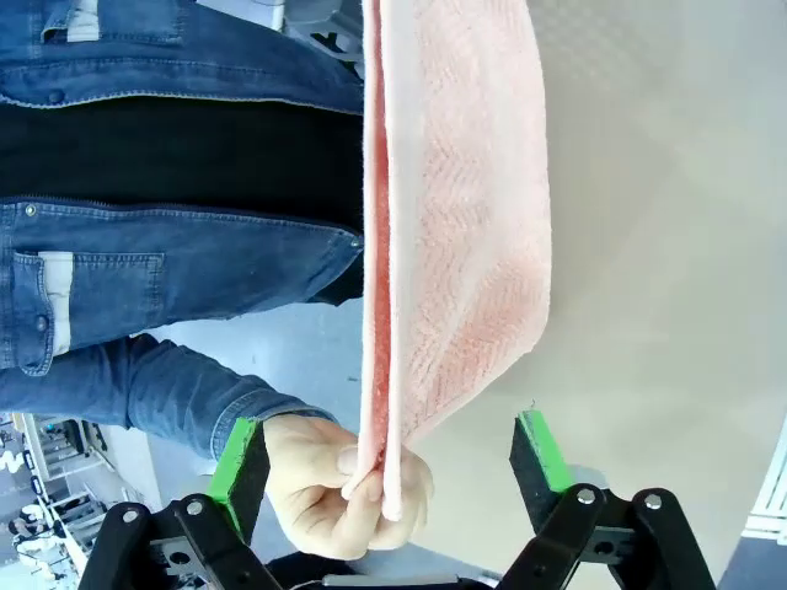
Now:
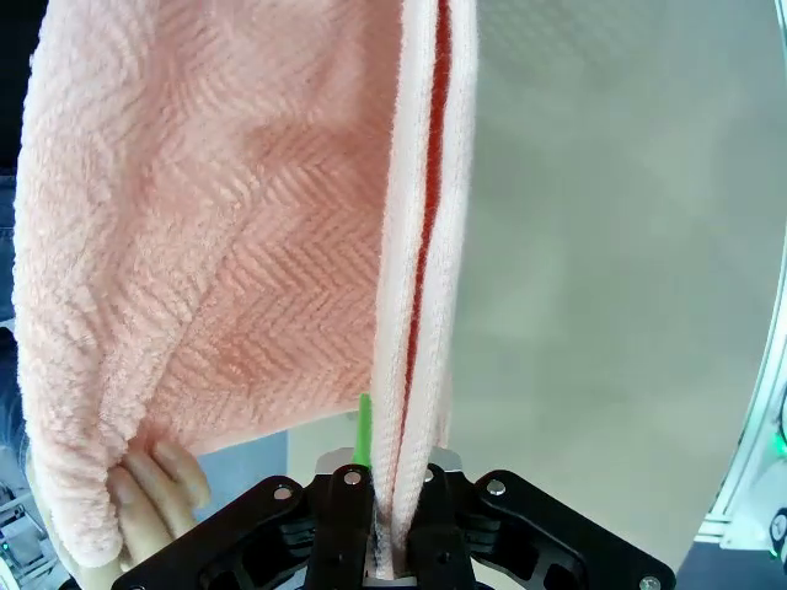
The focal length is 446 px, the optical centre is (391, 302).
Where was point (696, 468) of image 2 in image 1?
[740, 458]
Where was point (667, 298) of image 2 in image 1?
[700, 293]
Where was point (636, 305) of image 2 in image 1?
[672, 302]
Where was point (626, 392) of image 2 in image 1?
[669, 384]
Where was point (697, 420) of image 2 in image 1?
[739, 410]
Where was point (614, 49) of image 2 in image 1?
[633, 66]
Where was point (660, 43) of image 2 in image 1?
[675, 54]
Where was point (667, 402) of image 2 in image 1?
[708, 393]
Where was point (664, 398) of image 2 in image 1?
[705, 389]
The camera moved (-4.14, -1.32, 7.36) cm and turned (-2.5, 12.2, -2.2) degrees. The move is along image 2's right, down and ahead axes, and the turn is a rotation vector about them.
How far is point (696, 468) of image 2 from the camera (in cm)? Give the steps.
Match in image 1: (740, 458)
Lens distortion: too large to triangulate
Depth by eye ≈ 43.3 cm
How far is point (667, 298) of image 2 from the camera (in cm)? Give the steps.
Match in image 1: (700, 293)
Lens distortion: too large to triangulate
Depth by eye ≈ 42.6 cm
